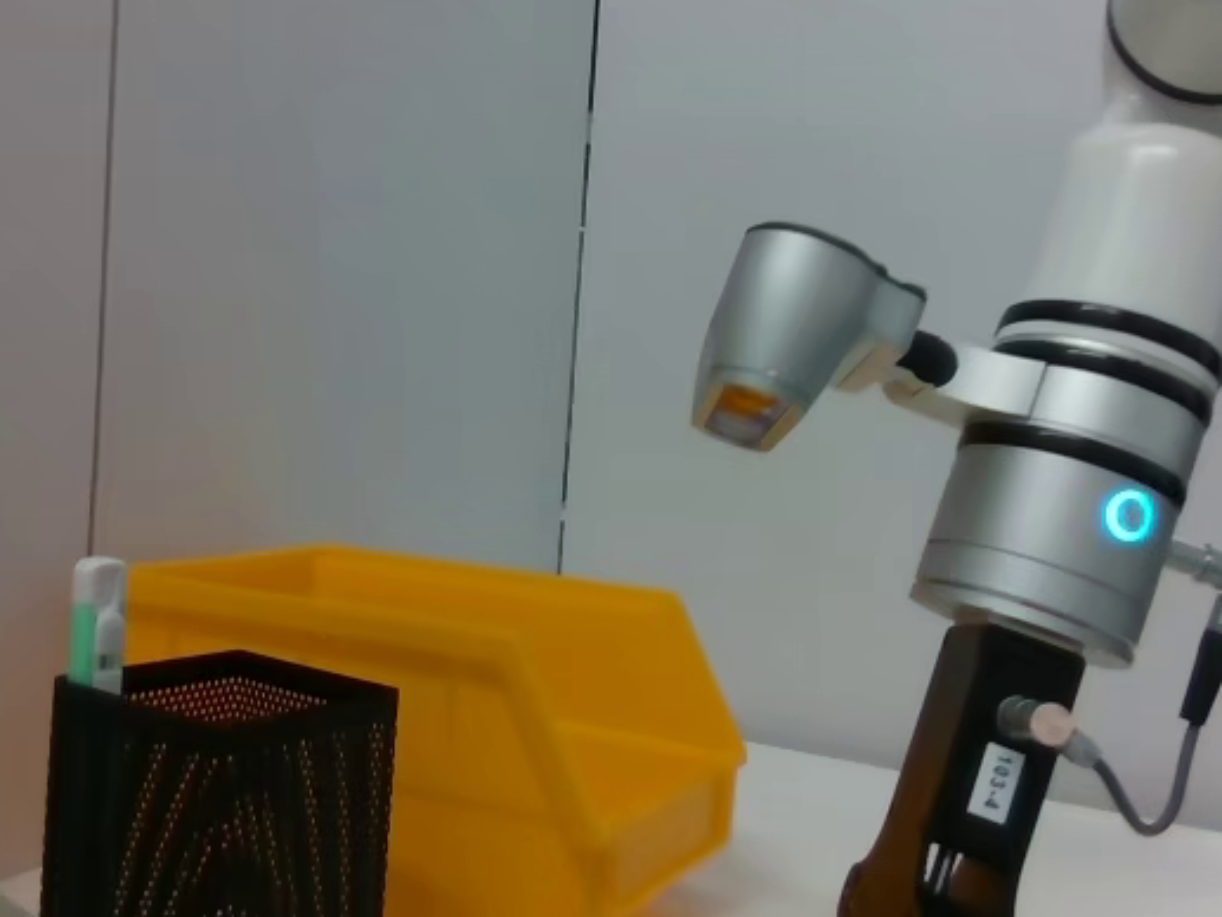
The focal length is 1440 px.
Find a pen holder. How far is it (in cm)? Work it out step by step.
Position in the image: (213, 844)
Edge pixels: (45, 823), (387, 845)
Span in pixels = √((387 - 45)² + (845 - 823)²) = 343 px
Physical span ≈ 9.7 cm
Distance from the camera = focal length × physical span / span in pixels = 1440 × 9.7 / 343 = 40.7 cm
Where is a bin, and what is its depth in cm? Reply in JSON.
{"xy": [485, 774], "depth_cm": 47.6}
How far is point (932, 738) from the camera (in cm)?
39.8
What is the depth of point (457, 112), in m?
0.777
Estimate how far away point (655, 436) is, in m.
0.893
